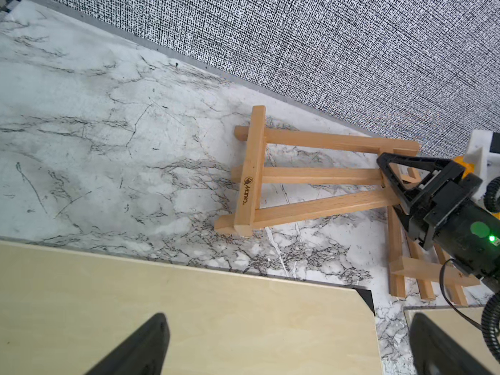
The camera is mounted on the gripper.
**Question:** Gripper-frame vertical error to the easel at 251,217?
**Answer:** Down by 5.9 centimetres.

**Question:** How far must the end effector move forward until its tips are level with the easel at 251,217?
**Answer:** 15.8 centimetres.

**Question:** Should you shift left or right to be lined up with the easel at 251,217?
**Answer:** Left.

